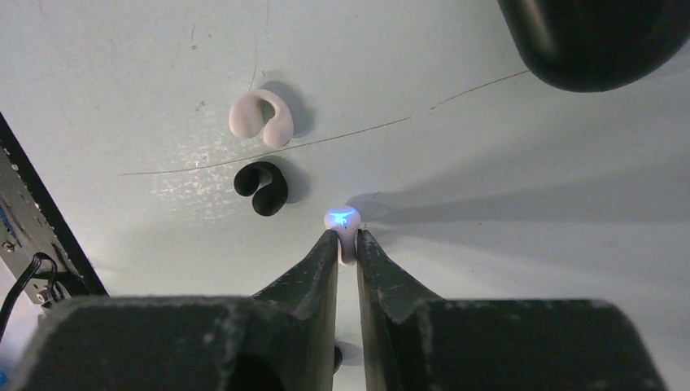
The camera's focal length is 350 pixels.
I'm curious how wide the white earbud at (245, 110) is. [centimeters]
1.9 centimeters
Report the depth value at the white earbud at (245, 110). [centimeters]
14.7 centimeters
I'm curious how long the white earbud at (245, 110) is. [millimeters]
27 millimeters
